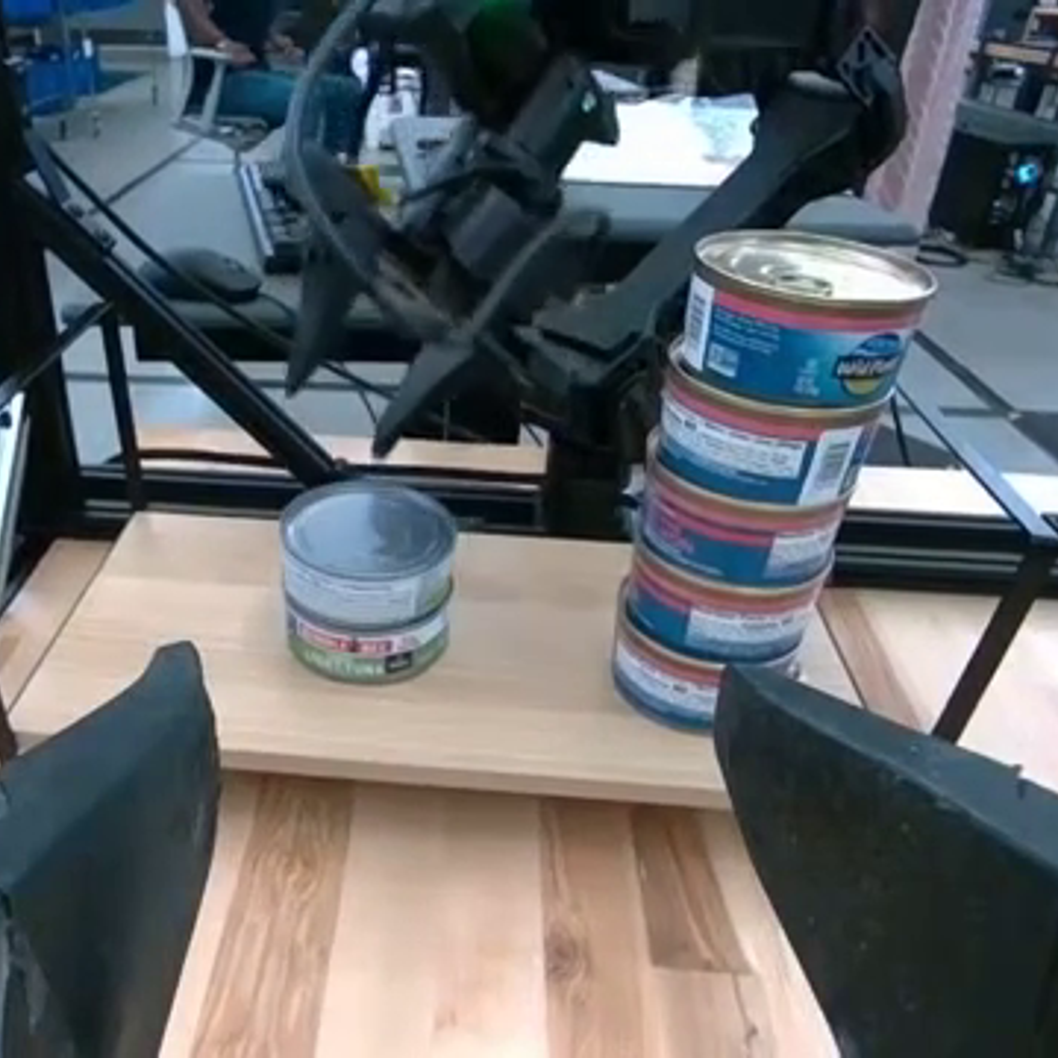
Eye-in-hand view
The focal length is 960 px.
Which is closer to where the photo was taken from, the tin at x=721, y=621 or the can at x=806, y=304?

It looks like the can is nearer.

